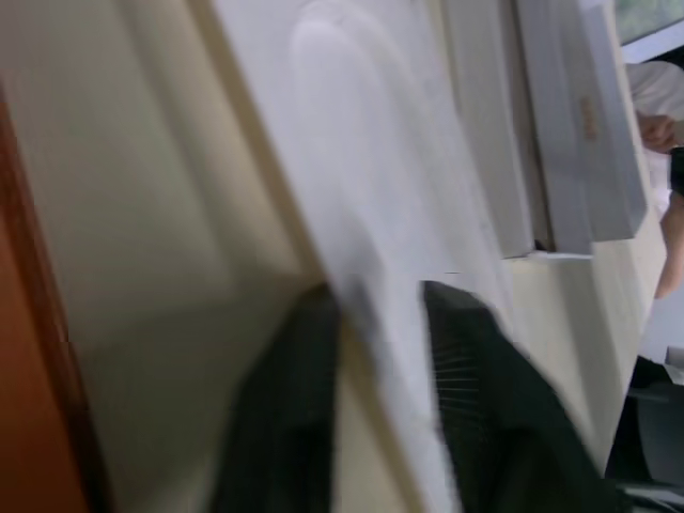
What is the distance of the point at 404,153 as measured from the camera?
0.14 meters

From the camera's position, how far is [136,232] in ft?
0.25

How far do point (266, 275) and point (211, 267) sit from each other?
13 millimetres

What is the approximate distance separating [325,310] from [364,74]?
0.09m

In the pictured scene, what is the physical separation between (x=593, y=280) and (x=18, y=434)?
334 millimetres

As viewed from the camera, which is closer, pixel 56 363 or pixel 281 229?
pixel 56 363

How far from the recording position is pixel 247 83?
0.09 m

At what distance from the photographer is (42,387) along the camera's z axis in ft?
0.20

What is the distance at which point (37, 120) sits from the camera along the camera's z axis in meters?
0.07

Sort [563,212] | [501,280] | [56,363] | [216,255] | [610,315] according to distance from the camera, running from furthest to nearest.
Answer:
[610,315]
[563,212]
[501,280]
[216,255]
[56,363]

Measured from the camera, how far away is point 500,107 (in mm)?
196

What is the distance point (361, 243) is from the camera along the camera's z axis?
0.353ft

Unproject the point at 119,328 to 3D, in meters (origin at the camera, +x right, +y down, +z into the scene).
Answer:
(-0.037, 0.012, 0.070)

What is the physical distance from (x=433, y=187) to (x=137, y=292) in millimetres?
107

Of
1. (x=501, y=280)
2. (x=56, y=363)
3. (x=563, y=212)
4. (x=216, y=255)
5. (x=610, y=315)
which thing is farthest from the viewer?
(x=610, y=315)

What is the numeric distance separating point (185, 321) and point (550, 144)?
243 mm

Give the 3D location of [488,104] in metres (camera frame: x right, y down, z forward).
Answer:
(0.068, -0.072, 0.197)

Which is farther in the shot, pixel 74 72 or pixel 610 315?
pixel 610 315

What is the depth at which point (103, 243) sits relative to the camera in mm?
71

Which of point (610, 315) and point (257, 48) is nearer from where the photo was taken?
point (257, 48)

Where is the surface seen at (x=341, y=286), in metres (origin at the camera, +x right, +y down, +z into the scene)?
(0.000, 0.007, 0.097)

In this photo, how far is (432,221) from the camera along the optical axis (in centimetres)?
14.5
